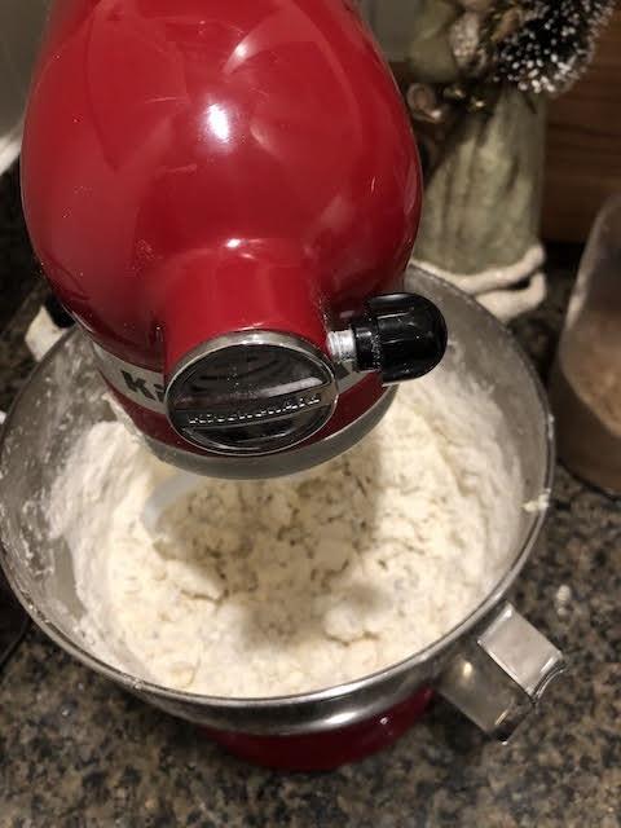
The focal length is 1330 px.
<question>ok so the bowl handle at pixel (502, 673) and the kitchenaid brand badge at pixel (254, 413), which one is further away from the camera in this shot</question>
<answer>The farther one is the bowl handle.</answer>
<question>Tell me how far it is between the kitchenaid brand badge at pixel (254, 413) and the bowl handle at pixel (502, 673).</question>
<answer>20.2 cm</answer>
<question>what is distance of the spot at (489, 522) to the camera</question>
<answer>64.3 cm from the camera.</answer>
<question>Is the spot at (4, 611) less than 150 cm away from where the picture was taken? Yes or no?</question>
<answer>yes</answer>
